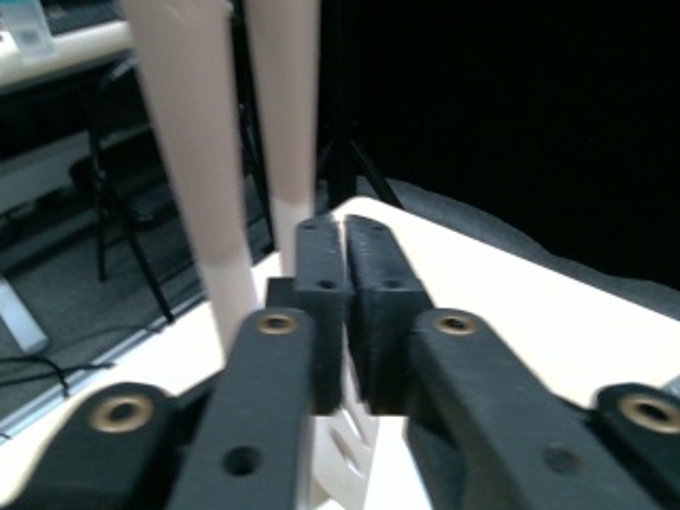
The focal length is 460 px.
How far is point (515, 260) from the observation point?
589mm

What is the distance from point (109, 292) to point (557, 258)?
1.434 m

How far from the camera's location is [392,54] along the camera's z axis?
1.460m

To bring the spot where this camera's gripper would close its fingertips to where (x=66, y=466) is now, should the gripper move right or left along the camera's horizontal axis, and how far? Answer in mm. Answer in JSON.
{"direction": "left", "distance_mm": 32}

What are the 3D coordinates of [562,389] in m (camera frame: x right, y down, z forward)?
(0.206, 0.126, 0.444)

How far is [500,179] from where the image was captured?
4.727 ft

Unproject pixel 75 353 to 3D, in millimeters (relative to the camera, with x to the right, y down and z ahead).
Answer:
(-772, 288, 1287)

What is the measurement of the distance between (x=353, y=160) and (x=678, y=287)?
100.8 centimetres

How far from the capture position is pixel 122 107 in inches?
36.37

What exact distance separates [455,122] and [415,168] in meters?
0.257

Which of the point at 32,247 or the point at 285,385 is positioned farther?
the point at 32,247

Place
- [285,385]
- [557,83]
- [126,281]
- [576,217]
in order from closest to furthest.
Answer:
[285,385]
[557,83]
[576,217]
[126,281]

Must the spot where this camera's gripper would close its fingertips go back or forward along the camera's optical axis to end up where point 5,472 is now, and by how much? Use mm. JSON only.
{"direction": "forward", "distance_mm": 269}

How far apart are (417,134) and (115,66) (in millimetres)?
961

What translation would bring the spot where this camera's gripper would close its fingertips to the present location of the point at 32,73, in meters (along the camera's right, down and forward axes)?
(-0.638, -0.379, 0.794)

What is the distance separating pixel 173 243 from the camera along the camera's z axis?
1687 millimetres

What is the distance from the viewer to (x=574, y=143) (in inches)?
48.30

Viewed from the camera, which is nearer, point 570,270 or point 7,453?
point 7,453

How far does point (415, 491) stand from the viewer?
1.184 feet

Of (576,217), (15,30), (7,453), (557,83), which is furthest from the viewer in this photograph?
(576,217)

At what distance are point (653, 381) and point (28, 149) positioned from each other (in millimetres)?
1746

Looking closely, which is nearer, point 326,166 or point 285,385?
point 285,385

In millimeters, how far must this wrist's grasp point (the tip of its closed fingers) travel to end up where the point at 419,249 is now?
506

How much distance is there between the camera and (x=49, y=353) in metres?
1.285

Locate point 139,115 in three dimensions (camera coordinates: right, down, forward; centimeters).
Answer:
(-44.7, -30.9, 99.4)

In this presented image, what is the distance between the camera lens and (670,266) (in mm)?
1229

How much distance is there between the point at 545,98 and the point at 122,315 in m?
1.359
